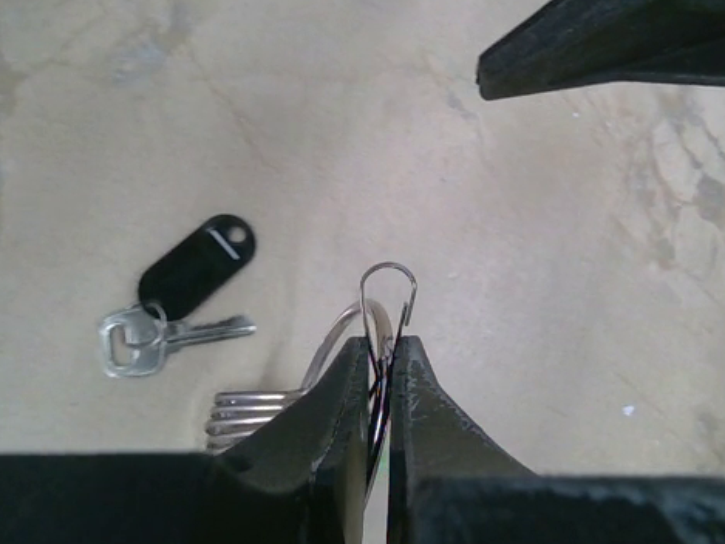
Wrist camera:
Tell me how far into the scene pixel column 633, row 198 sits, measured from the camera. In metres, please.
0.289 metres

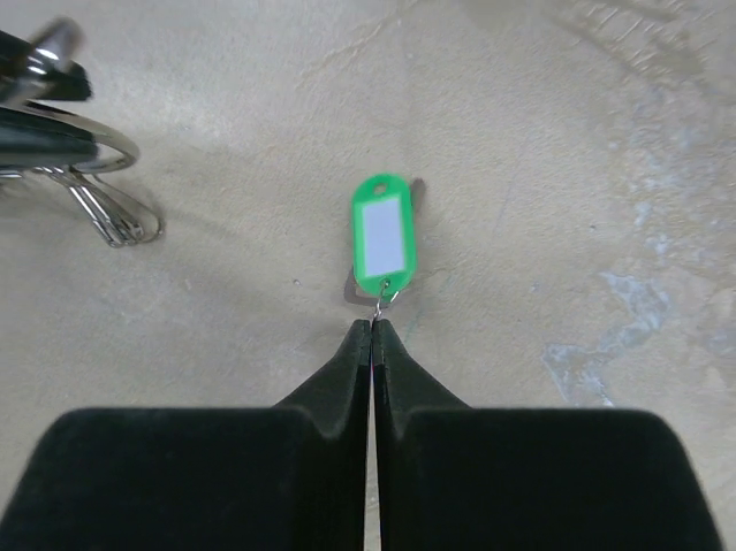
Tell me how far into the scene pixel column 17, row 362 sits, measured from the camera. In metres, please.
0.184 metres

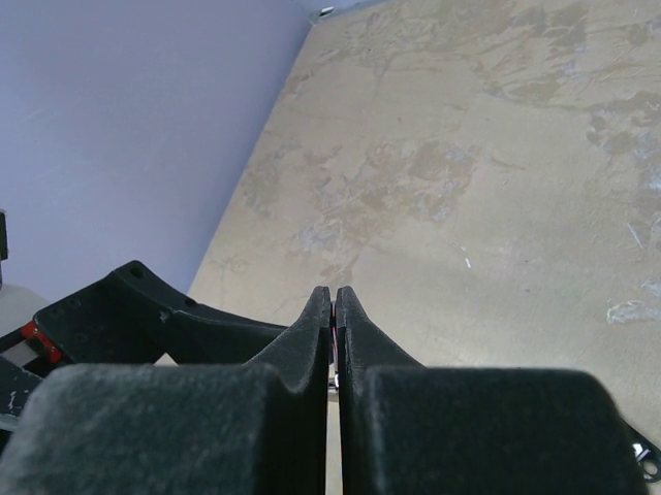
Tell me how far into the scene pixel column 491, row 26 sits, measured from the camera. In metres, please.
0.408 metres

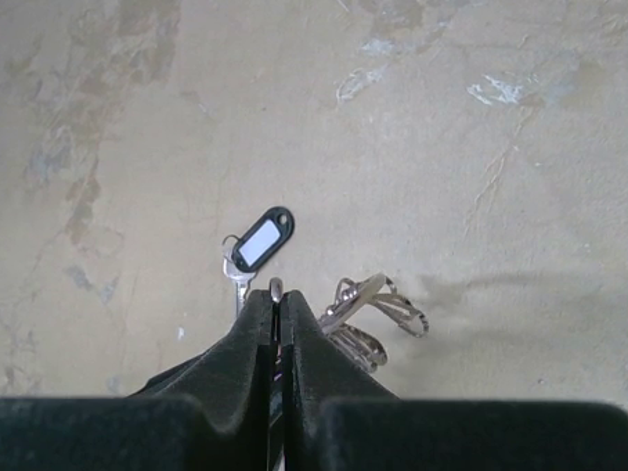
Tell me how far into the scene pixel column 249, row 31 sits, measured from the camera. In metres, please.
0.346 metres

